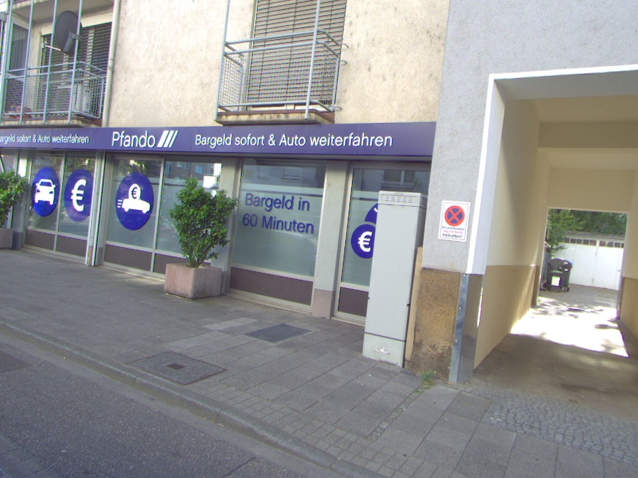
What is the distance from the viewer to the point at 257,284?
25.3ft

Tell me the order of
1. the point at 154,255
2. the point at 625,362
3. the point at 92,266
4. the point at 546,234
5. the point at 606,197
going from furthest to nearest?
the point at 546,234 → the point at 606,197 → the point at 92,266 → the point at 154,255 → the point at 625,362

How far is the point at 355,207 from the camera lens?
708 centimetres

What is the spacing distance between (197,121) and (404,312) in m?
5.77

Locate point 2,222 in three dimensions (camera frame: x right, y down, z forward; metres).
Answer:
(-7.80, -0.39, 11.21)

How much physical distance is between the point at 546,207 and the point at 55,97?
1349 cm

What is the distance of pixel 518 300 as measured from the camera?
337 inches

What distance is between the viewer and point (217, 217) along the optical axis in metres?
7.46

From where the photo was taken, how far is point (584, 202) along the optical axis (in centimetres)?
1277

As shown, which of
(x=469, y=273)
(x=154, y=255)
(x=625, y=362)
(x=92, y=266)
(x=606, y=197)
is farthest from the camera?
(x=606, y=197)

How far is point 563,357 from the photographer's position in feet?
20.7

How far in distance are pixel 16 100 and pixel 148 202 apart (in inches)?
185

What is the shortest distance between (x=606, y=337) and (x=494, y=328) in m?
4.18

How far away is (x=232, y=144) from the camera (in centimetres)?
743

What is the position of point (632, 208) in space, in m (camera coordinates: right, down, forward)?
(8.86, -0.84, 12.03)

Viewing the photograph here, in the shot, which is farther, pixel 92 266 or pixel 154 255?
pixel 92 266

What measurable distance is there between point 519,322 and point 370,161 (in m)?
5.32

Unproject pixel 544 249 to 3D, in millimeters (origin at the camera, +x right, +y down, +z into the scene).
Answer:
(7089, 316, 13485)

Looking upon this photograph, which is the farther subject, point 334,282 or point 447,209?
point 334,282

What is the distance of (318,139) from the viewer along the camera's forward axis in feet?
21.7

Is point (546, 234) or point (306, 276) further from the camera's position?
point (546, 234)

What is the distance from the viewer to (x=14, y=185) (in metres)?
11.1

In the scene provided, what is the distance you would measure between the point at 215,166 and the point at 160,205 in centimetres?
175
